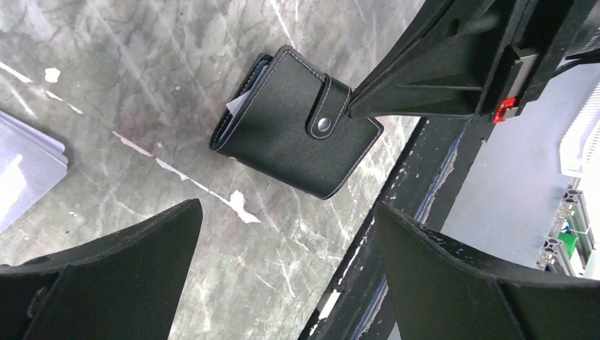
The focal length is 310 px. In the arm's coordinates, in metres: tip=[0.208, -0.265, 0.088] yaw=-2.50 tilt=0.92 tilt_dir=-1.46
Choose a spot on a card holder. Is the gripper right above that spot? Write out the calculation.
Card holder: at (288, 132)
Where the gripper would land: (227, 183)
Gap right in the picture ≈ 0.031 m
Gap up in the picture ≈ 0.037 m
Picture right, in the arm's axes = (cos(yaw), sin(yaw)) = (cos(-2.50), sin(-2.50)) = (-0.801, -0.598)
Picture up, in the arm's axes = (-sin(yaw), cos(yaw)) = (0.598, -0.801)
Move = gap right × picture right + gap up × picture up = 0.031 × (-0.801, -0.598) + 0.037 × (0.598, -0.801) = (-0.003, -0.048) m
Goal = tip + move = (0.208, -0.265) + (-0.003, -0.048) = (0.205, -0.313) m
Length of the move = √((-0.003)² + (-0.048)²) = 0.048 m
Lined up (within 0.02 m)? 0.048 ≥ 0.02, so no
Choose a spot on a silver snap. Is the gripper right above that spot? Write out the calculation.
Silver snap: at (323, 124)
Where the gripper would land: (227, 183)
Gap right in the picture ≈ 0.054 m
Gap up in the picture ≈ 0.042 m
Picture right, in the arm's axes = (cos(yaw), sin(yaw)) = (cos(-2.50), sin(-2.50)) = (-0.801, -0.598)
Picture up, in the arm's axes = (-sin(yaw), cos(yaw)) = (0.598, -0.801)
Move = gap right × picture right + gap up × picture up = 0.054 × (-0.801, -0.598) + 0.042 × (0.598, -0.801) = (-0.018, -0.066) m
Goal = tip + move = (0.208, -0.265) + (-0.018, -0.066) = (0.190, -0.331) m
Length of the move = √((-0.018)² + (-0.066)²) = 0.068 m
Lined up (within 0.02 m)? 0.068 ≥ 0.02, so no
